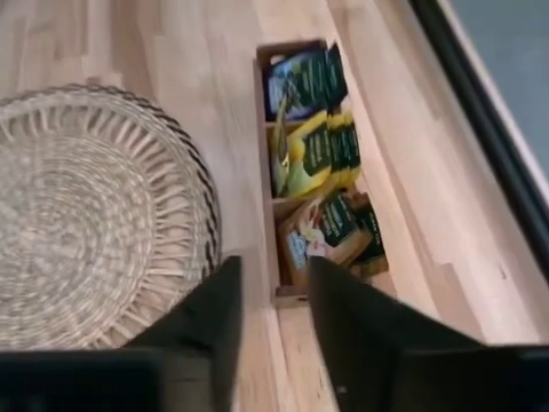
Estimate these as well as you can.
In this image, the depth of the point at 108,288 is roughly 0.329 meters.
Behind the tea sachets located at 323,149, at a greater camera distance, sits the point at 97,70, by 0.129 meters.
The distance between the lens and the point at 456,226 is 0.348 meters.
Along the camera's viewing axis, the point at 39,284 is 0.331 meters out.
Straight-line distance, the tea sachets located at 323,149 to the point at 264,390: 0.201 meters.
